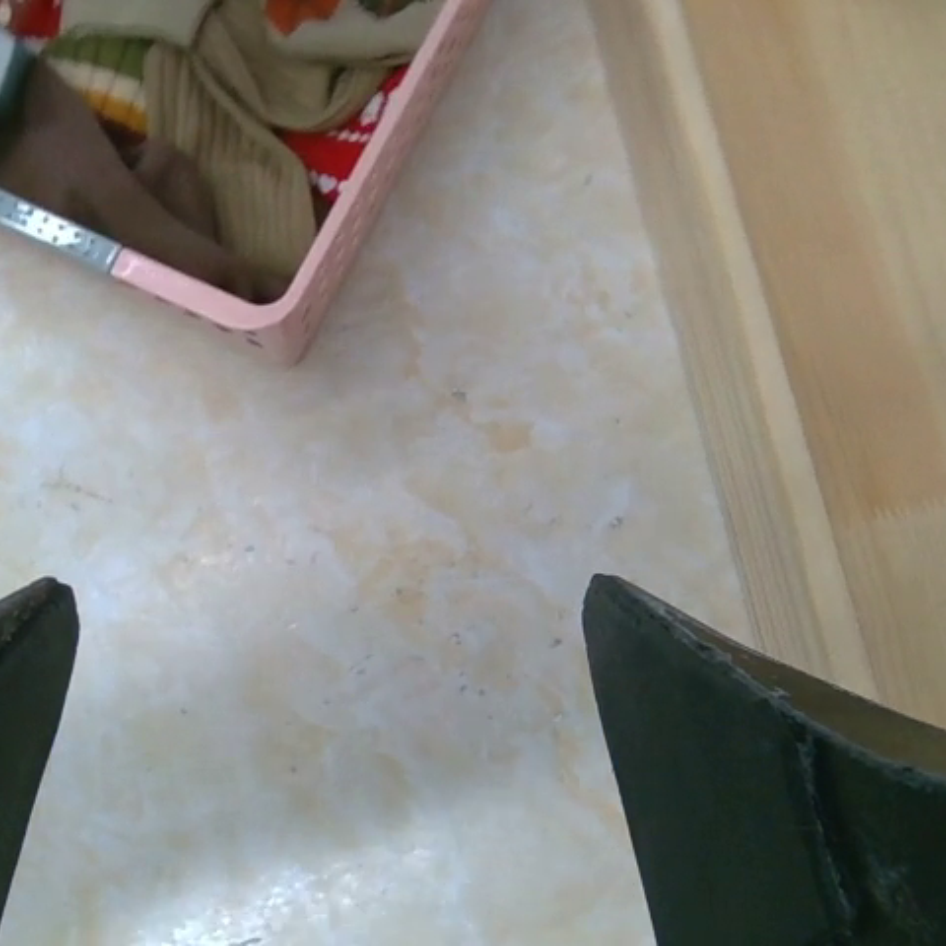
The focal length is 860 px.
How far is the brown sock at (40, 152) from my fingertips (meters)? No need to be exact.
approximately 0.28 m
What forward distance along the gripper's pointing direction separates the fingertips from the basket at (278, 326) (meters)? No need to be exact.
approximately 0.15 m
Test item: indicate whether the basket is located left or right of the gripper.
left
